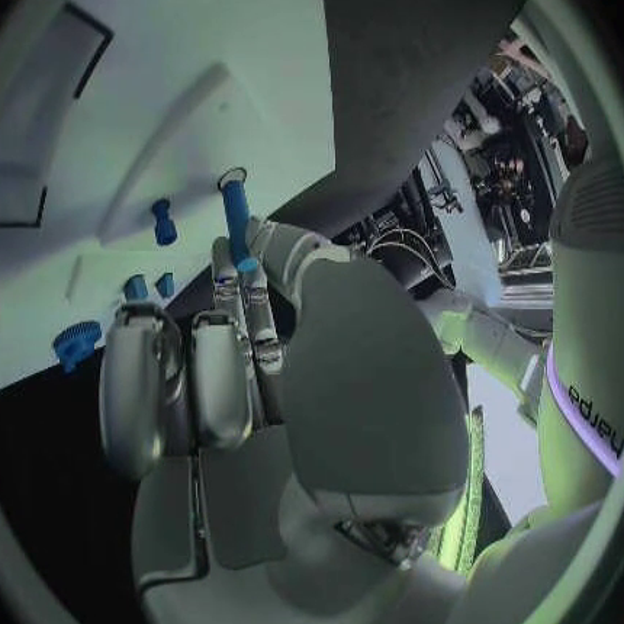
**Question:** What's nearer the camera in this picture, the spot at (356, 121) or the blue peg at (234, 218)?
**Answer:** The blue peg at (234, 218) is closest.

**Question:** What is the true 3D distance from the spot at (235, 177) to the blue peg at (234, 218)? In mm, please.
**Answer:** ~26 mm

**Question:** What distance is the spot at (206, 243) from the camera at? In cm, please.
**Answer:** Looks like 18.1 cm.

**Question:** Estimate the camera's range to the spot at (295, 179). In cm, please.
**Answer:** The depth is 18.2 cm.

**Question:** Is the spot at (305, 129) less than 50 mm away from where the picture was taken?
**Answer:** no

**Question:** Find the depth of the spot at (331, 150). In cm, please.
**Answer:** Depth: 16.9 cm.

